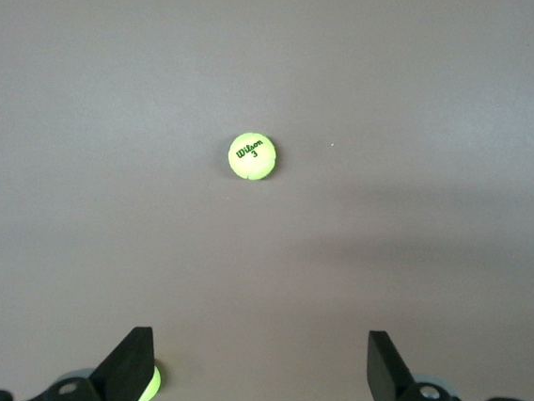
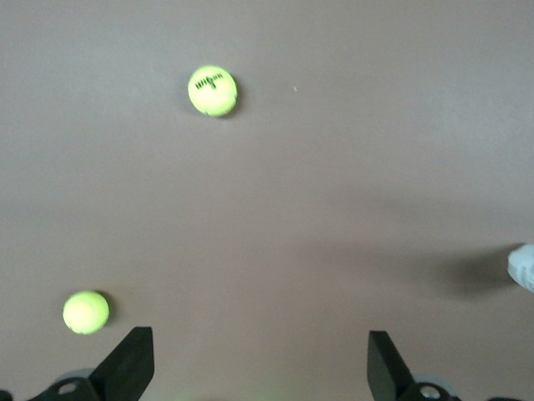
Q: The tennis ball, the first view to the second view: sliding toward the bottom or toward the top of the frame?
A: toward the top
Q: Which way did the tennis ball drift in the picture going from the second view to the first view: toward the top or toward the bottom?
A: toward the bottom
